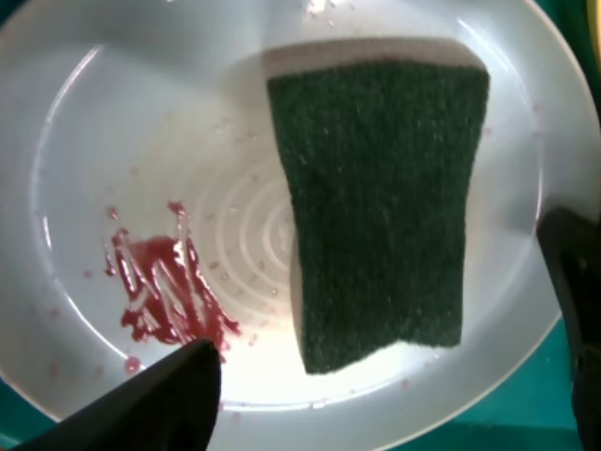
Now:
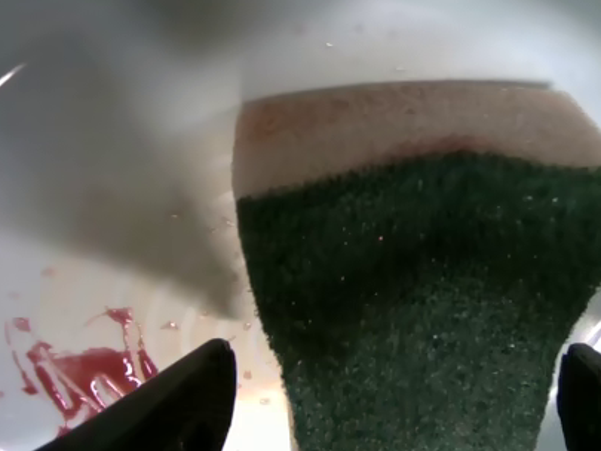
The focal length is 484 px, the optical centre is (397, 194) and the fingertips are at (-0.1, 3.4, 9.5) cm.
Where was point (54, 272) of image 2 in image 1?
[137, 171]
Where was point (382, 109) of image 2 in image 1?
[347, 46]
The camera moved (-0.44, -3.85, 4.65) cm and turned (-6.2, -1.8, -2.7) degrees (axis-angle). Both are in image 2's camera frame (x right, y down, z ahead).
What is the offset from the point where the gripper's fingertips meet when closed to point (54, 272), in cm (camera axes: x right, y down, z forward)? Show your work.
Same point in image 1: (137, 171)
Lens distortion: small
Corrected for the turn = (137, 171) rotated by (6.2, 1.8, 2.7) degrees = (156, 107)
Shift in y = 107 - 272 = -165 px
Pixels from centre = 107 - 194 = -87 px
Depth = (focal length * move down - pixels from centre * move ahead) / shift = (484 * (-3.85) - (-87) * 4.65) / (-165) = (-1863.4 - (-404.55)) / (-165) = -1458.85 / (-165) = 8.8 cm
Right of the camera = (x - centre x) * depth / focal length = (54 - 397) * 8.8 / 484 = -6.2 cm
Down from the camera = (y - centre y) * depth / focal length = (272 - 194) * 8.8 / 484 = 1.4 cm
From the fingertips = (right, down, depth) - fingertips = (-6.2, 1.4, 8.8) - (-0.1, 3.4, 9.5) = (-6.1, -2.0, -0.7) cm
Would the fingertips close on that exact spot? no
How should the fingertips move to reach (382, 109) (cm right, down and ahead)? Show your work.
Same point in image 1: (347, 46)
Lens distortion: small
Corrected for the turn = (347, 46) rotated by (6.2, 1.8, 2.7) degrees = (369, -15)
Shift in y = -15 - 109 = -124 px
Pixels from centre = -15 - 194 = -209 px
Depth = (focal length * move down - pixels from centre * move ahead) / shift = (484 * (-3.85) - (-209) * 4.65) / (-124) = (-1863.4 - (-971.85)) / (-124) = -891.55 / (-124) = 7.2 cm
Right of the camera = (x - centre x) * depth / focal length = (382 - 397) * 7.2 / 484 = -0.2 cm
Down from the camera = (y - centre y) * depth / focal length = (109 - 194) * 7.2 / 484 = -1.3 cm
From the fingertips = (right, down, depth) - fingertips = (-0.2, -1.3, 7.2) - (-0.1, 3.4, 9.5) = (-0.1, -4.7, -2.3) cm
Would the fingertips close on that exact spot? no
